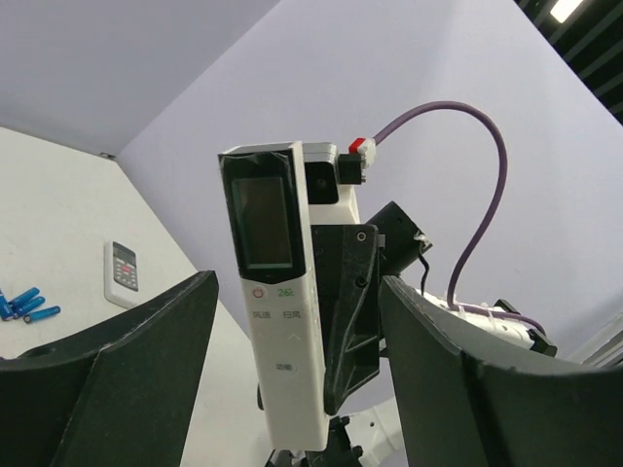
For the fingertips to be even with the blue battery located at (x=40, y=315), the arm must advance 12 cm.
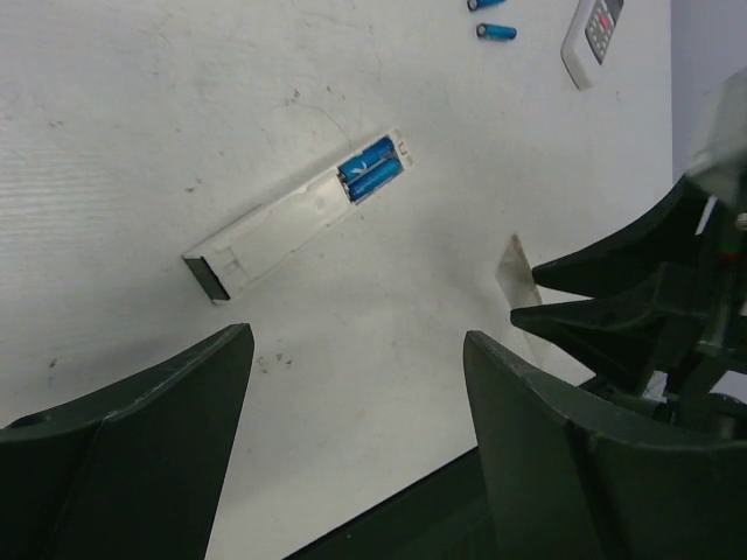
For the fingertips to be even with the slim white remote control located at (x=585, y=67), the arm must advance 37 cm.
